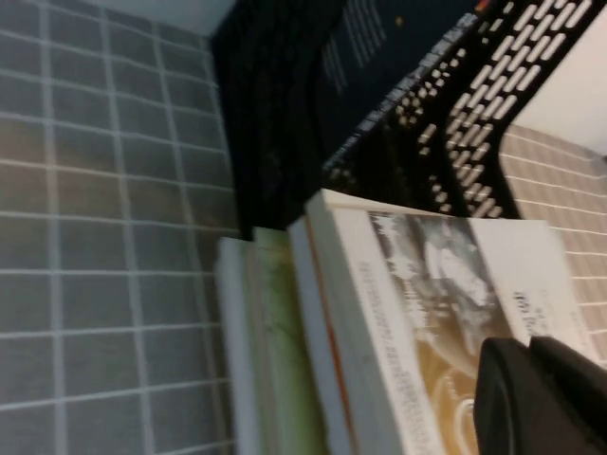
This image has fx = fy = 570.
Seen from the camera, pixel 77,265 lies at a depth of 37 centimetres.
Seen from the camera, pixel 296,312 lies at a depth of 36 centimetres.
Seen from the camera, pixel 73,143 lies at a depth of 42 centimetres.
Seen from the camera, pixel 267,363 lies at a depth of 34 centimetres.
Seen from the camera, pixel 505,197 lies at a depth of 57 centimetres.
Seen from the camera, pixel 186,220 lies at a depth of 45 centimetres.
